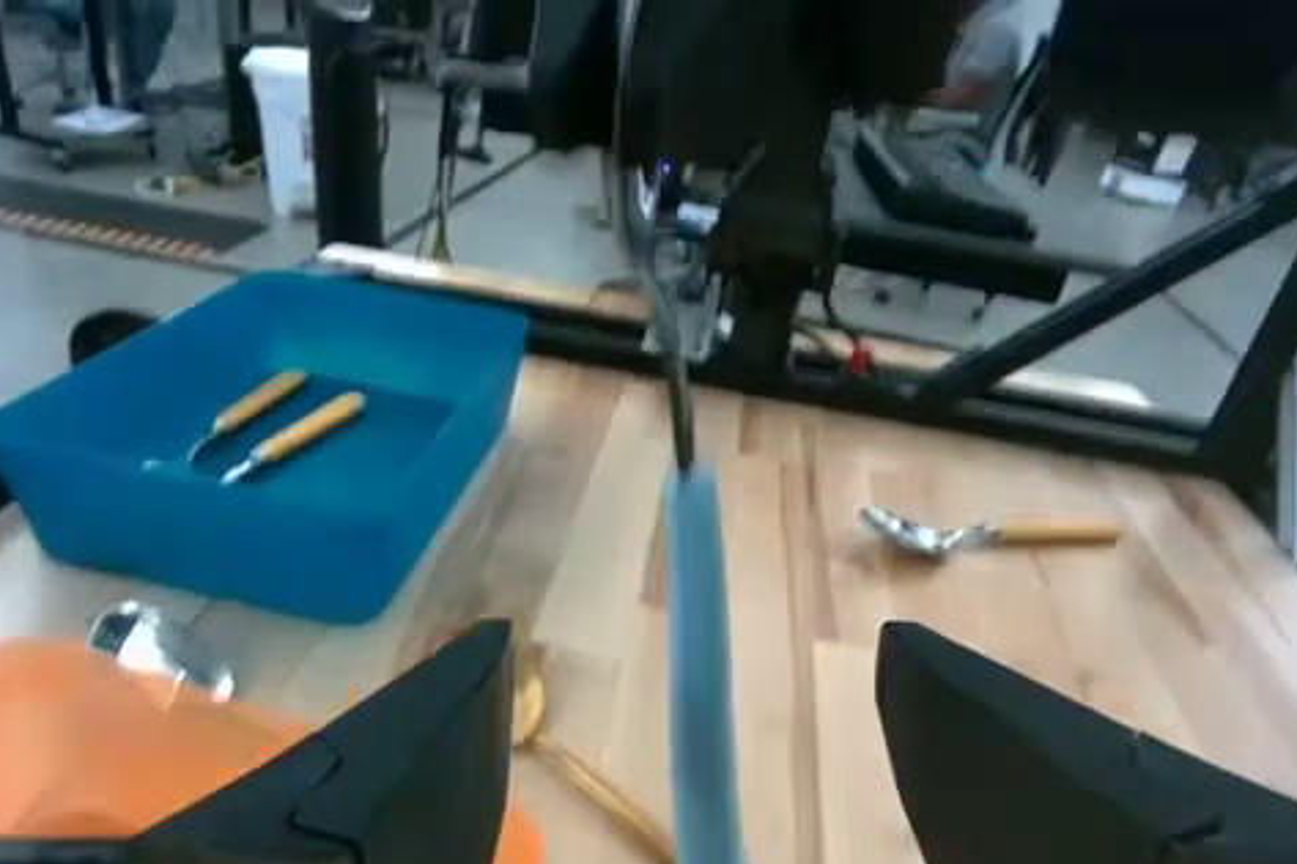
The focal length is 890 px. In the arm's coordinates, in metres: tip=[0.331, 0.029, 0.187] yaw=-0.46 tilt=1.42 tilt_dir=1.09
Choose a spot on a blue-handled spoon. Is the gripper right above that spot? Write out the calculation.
Blue-handled spoon: pixel (700, 673)
Going straight down, the gripper lands: below the picture
Gap right in the picture ≈ 0.004 m
Gap up in the picture ≈ 0.015 m
Picture right, in the arm's axes = (cos(yaw), sin(yaw)) = (cos(-0.46), sin(-0.46)) = (0.896, -0.444)
Picture up, in the arm's axes = (-sin(yaw), cos(yaw)) = (0.444, 0.896)
Move = gap right × picture right + gap up × picture up = 0.004 × (0.896, -0.444) + 0.015 × (0.444, 0.896) = (0.010, 0.012) m
Target = tip + move = (0.331, 0.029) + (0.010, 0.012) = (0.341, 0.041) m
Distance to move = √(0.010² + 0.012²) = 0.016 m
Lined up (within 0.02 m)? 0.016 < 0.02, so yes
